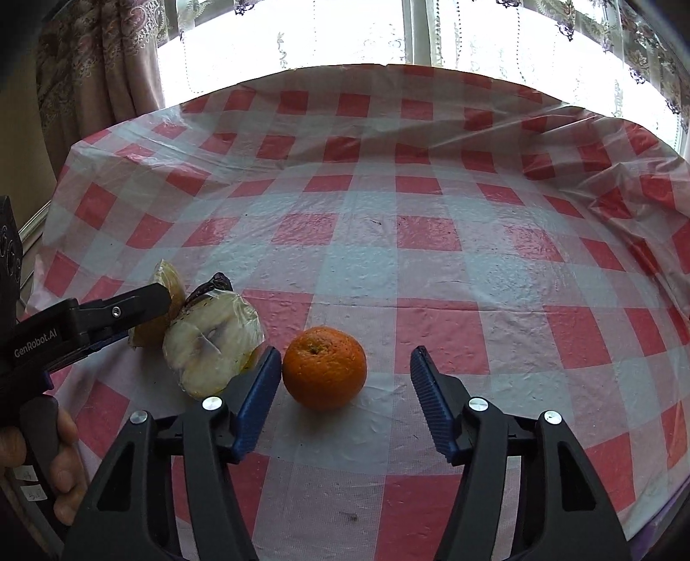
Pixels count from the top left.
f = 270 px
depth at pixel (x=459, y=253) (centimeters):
21
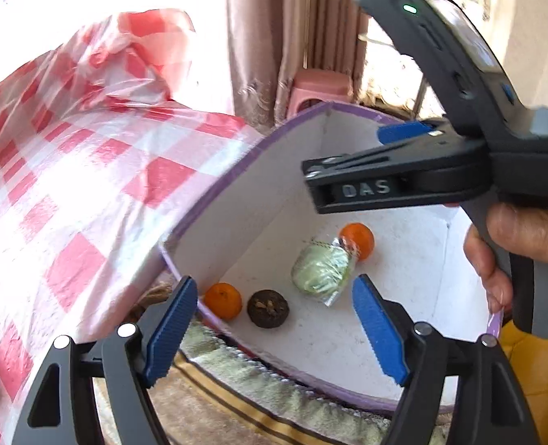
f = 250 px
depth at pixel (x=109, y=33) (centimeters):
23
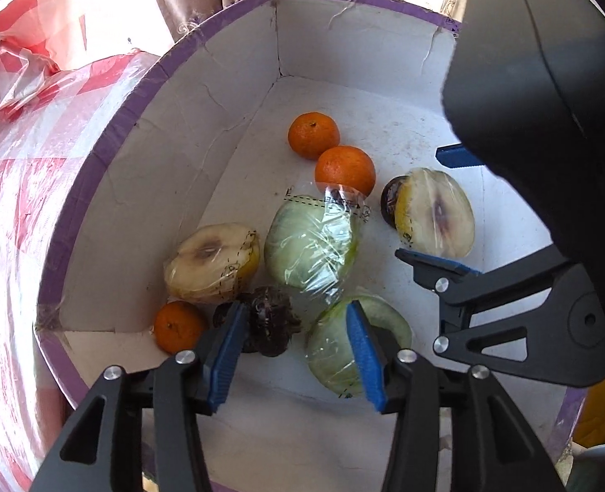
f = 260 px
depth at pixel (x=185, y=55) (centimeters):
11
